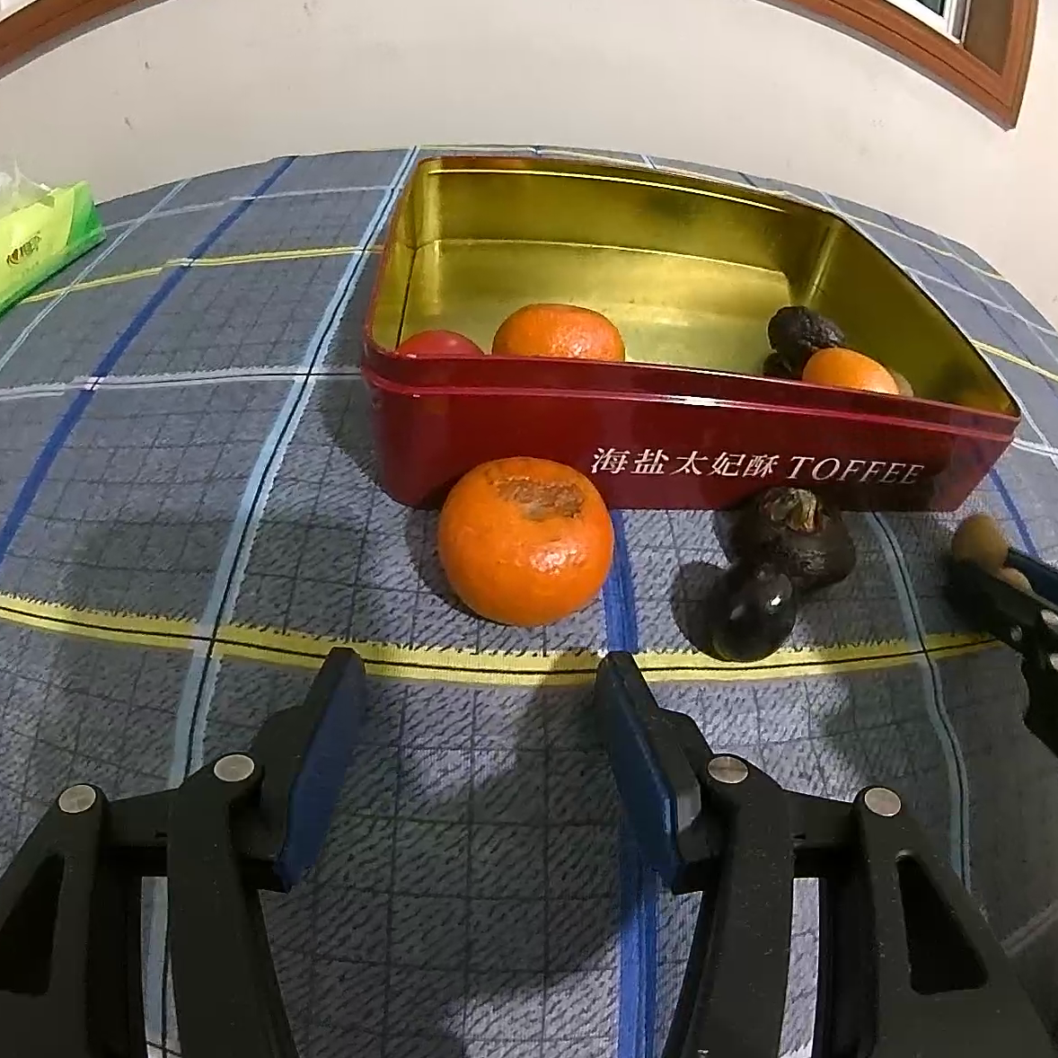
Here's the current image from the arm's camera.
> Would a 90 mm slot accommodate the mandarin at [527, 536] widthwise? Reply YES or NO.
YES
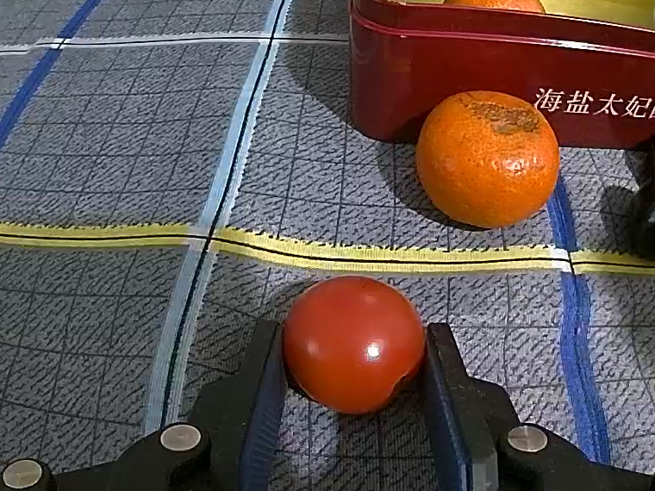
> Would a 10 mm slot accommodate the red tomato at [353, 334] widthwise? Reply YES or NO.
NO
